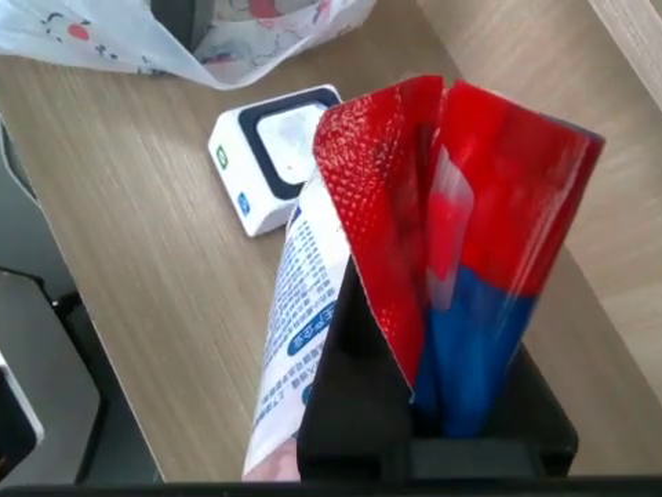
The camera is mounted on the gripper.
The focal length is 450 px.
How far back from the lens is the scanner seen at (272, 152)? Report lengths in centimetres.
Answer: 36.7 centimeters
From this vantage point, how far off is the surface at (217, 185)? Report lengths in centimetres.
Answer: 40.1 centimeters
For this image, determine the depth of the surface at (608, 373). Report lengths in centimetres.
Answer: 50.2 centimeters
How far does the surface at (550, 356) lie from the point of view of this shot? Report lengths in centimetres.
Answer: 47.7 centimeters
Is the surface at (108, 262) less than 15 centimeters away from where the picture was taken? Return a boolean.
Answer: false
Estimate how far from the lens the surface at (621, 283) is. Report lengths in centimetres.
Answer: 47.2 centimeters
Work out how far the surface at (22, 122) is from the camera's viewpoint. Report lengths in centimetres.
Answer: 36.2 centimeters
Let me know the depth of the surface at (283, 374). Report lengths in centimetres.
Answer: 12.2 centimeters
